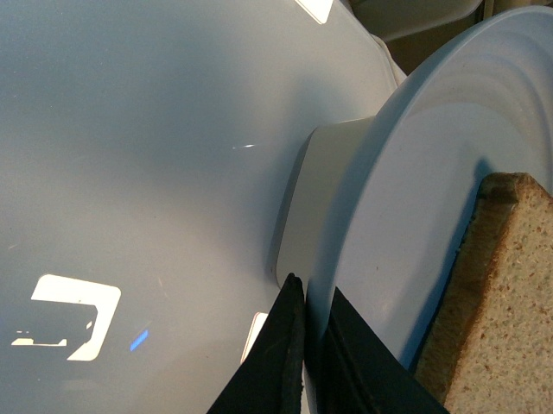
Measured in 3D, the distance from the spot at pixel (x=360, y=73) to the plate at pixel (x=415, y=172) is 50.2 cm.
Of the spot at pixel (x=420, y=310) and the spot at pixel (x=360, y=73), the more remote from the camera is the spot at pixel (x=360, y=73).
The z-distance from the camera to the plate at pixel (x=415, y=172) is 12.7 cm.
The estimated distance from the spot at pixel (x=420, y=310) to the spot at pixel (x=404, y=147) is 6.6 cm.
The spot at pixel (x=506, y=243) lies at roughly 13.9 cm from the camera.
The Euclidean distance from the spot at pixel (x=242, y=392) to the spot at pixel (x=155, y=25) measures 39.5 cm.
